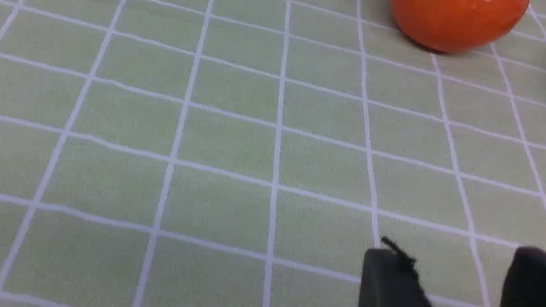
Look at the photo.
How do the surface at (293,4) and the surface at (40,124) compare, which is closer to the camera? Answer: The surface at (40,124)
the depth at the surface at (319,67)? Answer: 32.6 centimeters
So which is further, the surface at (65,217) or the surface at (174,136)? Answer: The surface at (174,136)
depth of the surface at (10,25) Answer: 27.0 centimeters
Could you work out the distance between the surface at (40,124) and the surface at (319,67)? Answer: 15.5 centimeters
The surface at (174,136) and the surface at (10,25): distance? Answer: 9.7 centimeters
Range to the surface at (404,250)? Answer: 25.5 centimeters
